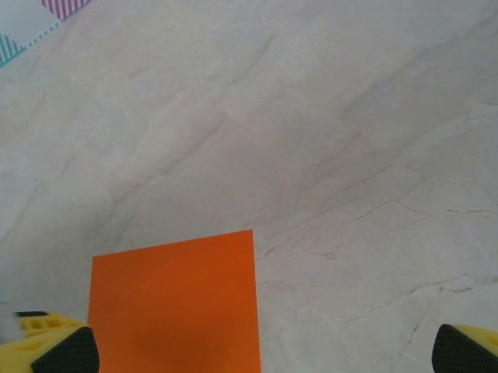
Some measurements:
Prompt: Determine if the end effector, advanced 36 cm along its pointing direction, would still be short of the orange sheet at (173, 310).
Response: no

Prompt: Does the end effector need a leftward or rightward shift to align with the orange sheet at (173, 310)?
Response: left

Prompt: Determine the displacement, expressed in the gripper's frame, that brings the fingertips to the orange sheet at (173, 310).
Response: 8.0 cm to the left / 14.6 cm down / 17.5 cm forward

